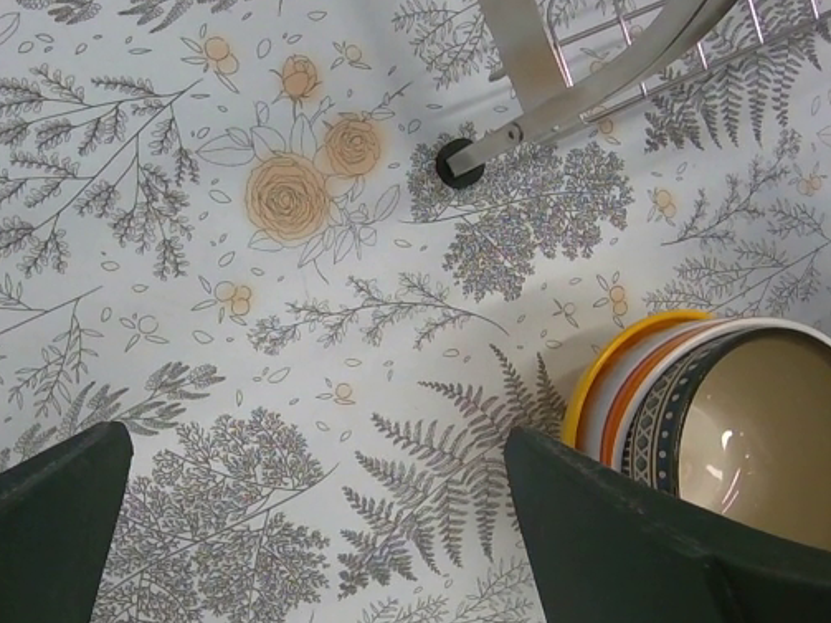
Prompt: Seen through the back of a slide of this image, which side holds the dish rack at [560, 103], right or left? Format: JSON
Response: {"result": "left"}

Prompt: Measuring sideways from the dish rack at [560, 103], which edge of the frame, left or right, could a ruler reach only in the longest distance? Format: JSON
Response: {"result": "left"}

